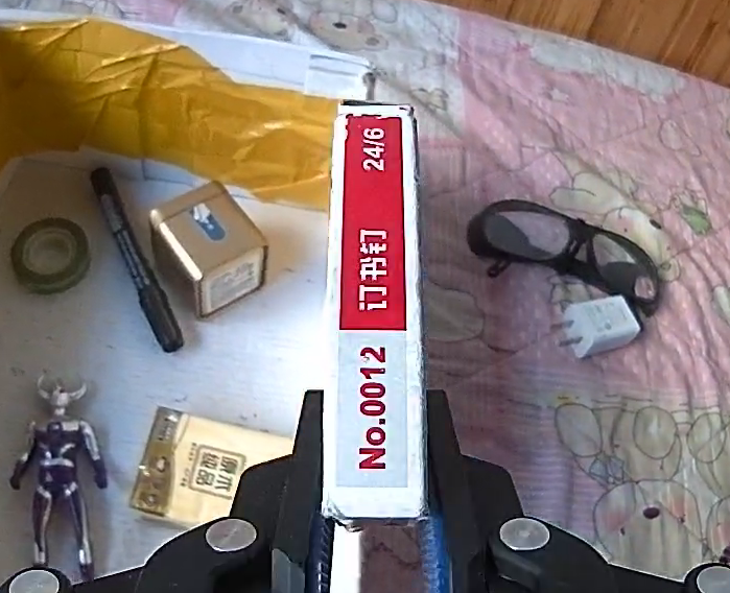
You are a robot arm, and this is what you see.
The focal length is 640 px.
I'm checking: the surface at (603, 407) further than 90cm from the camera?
No.

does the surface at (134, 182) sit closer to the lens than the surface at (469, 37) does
Yes.

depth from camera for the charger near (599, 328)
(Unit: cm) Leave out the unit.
37.5

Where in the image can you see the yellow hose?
No yellow hose visible.

